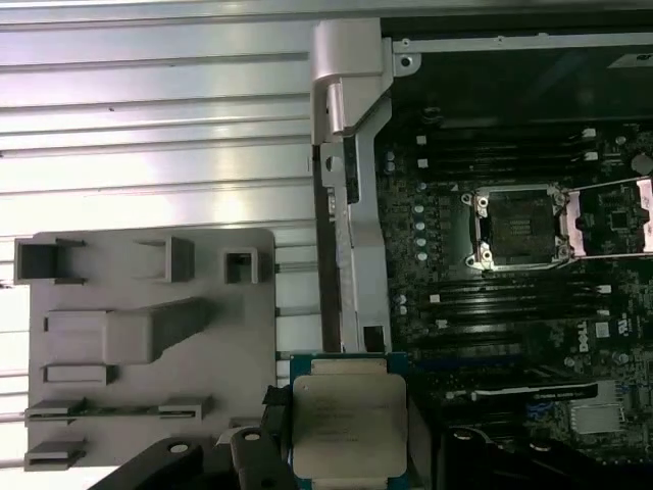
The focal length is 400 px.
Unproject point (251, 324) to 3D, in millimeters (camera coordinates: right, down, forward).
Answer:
(-67, 66, 361)

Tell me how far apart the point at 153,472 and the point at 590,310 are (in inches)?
15.04

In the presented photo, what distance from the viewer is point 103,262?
1.176ft

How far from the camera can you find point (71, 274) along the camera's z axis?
1.173 ft

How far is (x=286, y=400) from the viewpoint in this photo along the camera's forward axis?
138 mm

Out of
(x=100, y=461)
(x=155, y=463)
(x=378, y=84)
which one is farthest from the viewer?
(x=100, y=461)

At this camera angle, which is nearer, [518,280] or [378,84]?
[378,84]

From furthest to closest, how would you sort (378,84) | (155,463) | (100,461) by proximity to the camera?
1. (100,461)
2. (378,84)
3. (155,463)

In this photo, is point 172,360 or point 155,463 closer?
point 155,463

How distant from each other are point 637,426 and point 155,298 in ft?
1.453

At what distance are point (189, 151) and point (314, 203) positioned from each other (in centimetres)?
12.7

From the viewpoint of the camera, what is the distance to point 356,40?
0.208 metres

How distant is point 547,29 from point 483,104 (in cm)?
10.5

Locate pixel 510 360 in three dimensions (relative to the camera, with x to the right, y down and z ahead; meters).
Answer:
(0.157, 0.094, 0.341)

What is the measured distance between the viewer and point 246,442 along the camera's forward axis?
0.103 meters

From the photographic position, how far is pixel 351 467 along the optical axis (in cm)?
14.4

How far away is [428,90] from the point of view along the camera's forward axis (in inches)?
11.01

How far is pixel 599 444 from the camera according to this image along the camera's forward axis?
35.2 centimetres

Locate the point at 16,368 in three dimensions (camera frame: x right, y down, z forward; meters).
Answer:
(-0.278, 0.106, 0.358)

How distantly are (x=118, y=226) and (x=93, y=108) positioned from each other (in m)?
0.112

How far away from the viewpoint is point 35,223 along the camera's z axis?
1.193 ft

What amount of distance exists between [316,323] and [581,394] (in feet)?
0.690

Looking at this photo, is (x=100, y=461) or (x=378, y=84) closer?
(x=378, y=84)
